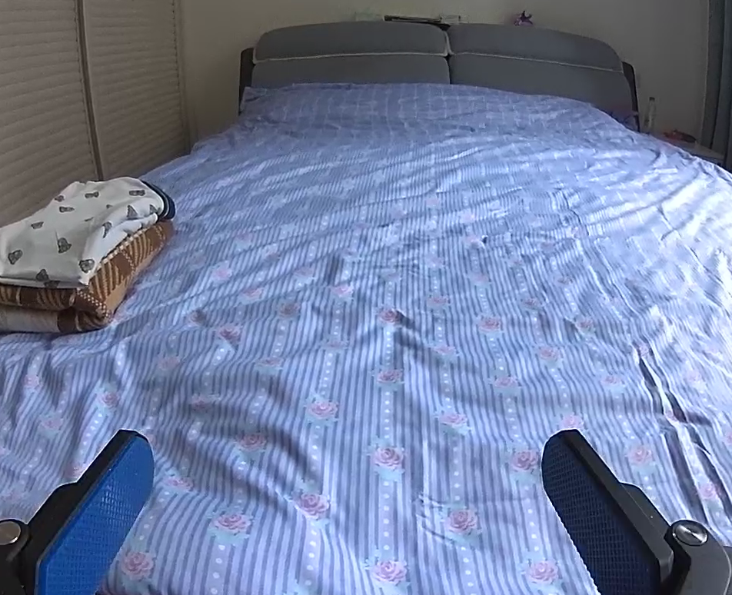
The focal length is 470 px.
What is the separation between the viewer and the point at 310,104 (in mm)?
1586

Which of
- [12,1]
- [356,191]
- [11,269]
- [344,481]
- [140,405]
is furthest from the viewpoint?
[12,1]

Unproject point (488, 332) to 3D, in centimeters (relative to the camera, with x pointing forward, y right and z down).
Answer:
(37.1, 9.9, 2.8)

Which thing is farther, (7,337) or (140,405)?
(7,337)

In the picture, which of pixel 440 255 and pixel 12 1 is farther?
pixel 12 1

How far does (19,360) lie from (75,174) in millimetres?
1386

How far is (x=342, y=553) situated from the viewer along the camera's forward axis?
0.218 m

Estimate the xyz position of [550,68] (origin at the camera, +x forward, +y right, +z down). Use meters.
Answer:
(1.873, 0.853, -1.049)

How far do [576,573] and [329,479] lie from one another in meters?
0.147

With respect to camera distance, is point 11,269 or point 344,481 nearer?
point 344,481

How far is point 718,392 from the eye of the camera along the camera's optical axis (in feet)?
0.953

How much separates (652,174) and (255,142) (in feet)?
3.390

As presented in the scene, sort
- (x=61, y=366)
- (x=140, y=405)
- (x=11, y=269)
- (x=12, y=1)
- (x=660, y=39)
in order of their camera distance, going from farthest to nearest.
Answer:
1. (x=660, y=39)
2. (x=12, y=1)
3. (x=11, y=269)
4. (x=61, y=366)
5. (x=140, y=405)

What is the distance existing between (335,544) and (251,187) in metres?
0.622

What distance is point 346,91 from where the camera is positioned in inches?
67.71

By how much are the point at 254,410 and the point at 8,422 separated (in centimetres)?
21.9

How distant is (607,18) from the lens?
77.35 inches

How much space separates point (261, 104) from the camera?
1778 mm

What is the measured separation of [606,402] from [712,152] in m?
2.585

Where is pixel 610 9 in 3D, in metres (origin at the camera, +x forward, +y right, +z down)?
(1.939, 1.321, -1.532)

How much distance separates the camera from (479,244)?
50.4cm

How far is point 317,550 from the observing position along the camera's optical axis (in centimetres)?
21.9

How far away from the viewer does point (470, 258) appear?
1.568 feet
